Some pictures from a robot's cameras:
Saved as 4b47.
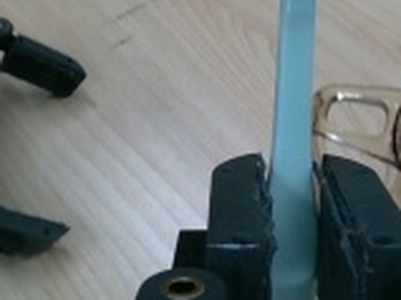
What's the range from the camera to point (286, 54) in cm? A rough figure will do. Depth: 10 centimetres.
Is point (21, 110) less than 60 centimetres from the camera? Yes.
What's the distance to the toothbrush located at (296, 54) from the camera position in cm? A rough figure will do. Looks like 10 centimetres.
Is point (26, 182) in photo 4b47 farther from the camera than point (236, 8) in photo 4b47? No.
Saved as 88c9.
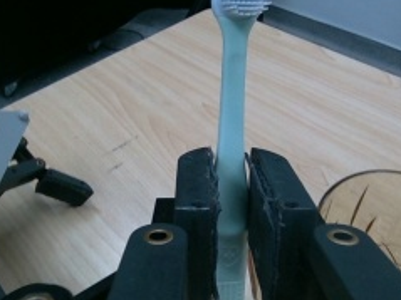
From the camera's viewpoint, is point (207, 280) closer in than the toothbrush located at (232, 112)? Yes.
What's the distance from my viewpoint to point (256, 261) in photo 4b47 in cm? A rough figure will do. Roughly 8 centimetres from the viewpoint.
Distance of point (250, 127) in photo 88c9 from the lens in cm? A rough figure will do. 36 centimetres or so.
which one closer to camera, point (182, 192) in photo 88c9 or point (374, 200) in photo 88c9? Point (182, 192) in photo 88c9, I think.
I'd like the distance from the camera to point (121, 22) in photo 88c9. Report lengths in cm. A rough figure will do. Its depth is about 157 centimetres.
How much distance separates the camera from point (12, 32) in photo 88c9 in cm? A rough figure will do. Close to 123 centimetres.
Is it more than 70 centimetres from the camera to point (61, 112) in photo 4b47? No.
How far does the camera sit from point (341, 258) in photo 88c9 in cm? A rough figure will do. Somewhere near 6 centimetres.
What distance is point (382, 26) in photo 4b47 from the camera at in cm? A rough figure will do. It's about 32 centimetres away.
